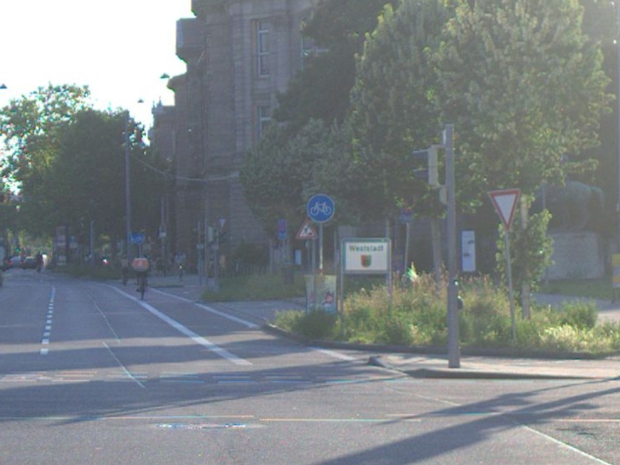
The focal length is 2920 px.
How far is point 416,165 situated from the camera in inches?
2750

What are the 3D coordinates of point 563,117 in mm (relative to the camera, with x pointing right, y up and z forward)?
(4781, 2150, 55663)

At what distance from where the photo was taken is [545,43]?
5564cm

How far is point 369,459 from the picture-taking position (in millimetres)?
21867

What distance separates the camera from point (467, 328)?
2061 inches

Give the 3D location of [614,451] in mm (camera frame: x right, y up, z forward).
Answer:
(2345, -1686, 22687)

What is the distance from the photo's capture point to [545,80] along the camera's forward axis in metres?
55.4

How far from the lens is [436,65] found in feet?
228

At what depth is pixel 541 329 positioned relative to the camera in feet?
171

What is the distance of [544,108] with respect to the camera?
182 ft

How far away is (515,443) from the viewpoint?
23.7 metres
